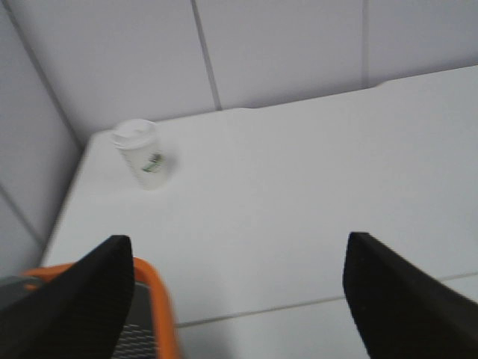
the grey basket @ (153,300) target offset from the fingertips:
6.5 cm to the left; 13.5 cm down; 13.7 cm forward
